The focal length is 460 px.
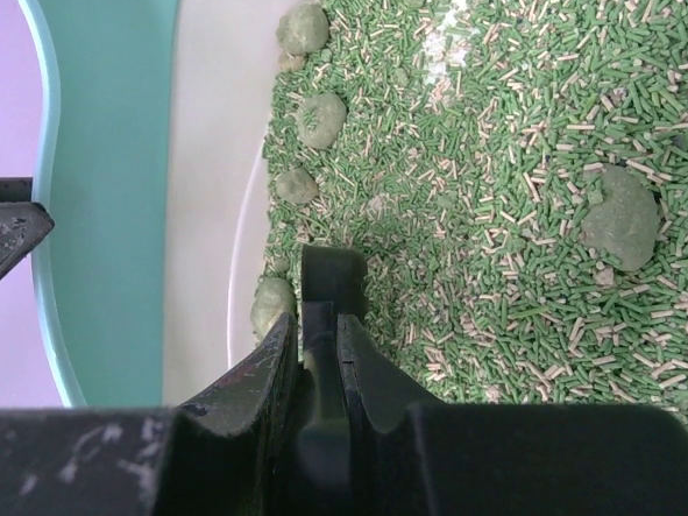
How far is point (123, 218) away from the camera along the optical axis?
230 mm

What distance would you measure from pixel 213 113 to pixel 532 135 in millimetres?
178

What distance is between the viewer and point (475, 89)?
208 mm

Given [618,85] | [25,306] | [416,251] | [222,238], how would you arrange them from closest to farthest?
1. [618,85]
2. [416,251]
3. [222,238]
4. [25,306]

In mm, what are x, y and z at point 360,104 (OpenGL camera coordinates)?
(9, 86, -254)

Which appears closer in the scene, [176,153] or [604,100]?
[604,100]

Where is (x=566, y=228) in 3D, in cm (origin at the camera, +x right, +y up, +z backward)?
(7.7, 1.0, -15.8)

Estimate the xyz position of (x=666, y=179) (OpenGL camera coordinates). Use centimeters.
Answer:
(10.2, 2.5, -14.4)

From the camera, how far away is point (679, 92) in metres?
0.142

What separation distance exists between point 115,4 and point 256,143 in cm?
10.3

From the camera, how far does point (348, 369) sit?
0.321 feet

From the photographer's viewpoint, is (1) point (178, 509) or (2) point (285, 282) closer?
(1) point (178, 509)

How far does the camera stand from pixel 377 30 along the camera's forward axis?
25.1 centimetres

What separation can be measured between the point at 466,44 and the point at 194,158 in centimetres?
15.7

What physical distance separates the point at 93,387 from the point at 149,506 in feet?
0.721

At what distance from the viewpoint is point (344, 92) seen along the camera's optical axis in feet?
0.869

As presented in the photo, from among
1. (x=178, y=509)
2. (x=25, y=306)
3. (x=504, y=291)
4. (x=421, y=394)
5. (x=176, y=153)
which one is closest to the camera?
(x=178, y=509)

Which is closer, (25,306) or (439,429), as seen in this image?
(439,429)

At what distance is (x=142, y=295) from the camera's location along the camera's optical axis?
24.3cm

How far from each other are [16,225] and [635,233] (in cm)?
22.1

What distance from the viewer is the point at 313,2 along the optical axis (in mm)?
270

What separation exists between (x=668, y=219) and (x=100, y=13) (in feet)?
0.809

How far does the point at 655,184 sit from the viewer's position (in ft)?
0.479
